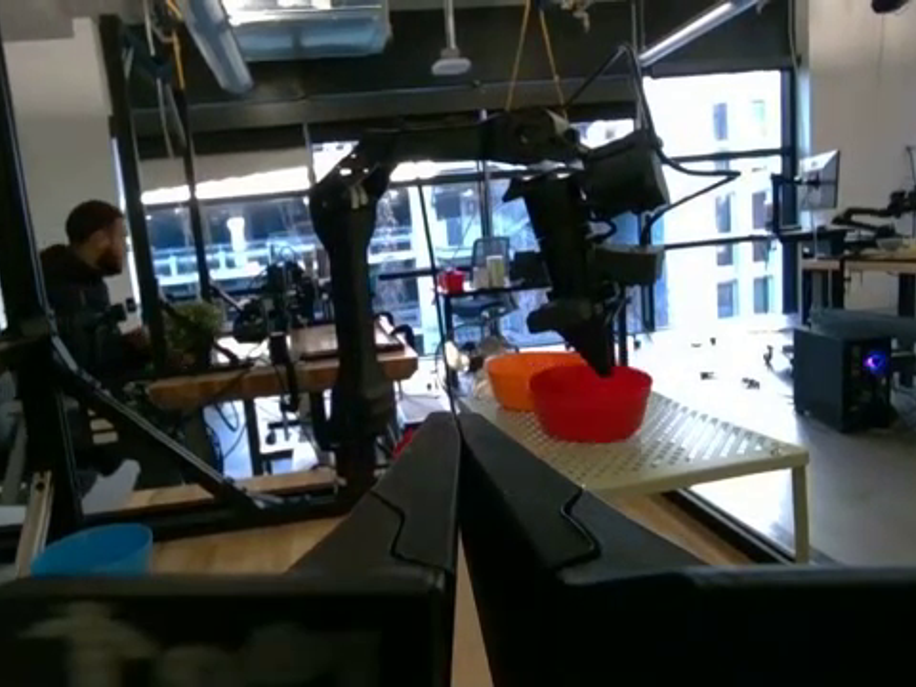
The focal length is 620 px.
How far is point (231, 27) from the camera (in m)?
3.571
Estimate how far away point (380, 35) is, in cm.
424.1
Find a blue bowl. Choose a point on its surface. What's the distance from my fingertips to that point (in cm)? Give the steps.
Where the fingertips would meet: at (469, 446), depth ≈ 10.9 cm
Blue bowl: at (109, 550), depth ≈ 68.7 cm
Forward = object depth - fingertip depth = 68.7 - 10.9 = 57.8 cm
Right of the fingertips ≈ -34.4 cm
Down from the fingertips ≈ 21.6 cm
Total distance = √(forward² + right² + down²) = √(57.8² + (-34.4)² + 21.6²) = 70.6 cm
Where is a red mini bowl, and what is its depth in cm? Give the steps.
Pixel: (588, 403)
Edge pixels: (533, 403), (645, 403)
Apparent size = 645 - 533 = 112 px
Real size ≈ 10.5 cm
Depth = focal length · real size / apparent size = 620 · 10.5 / 112 = 58.1 cm
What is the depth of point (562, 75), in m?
4.682
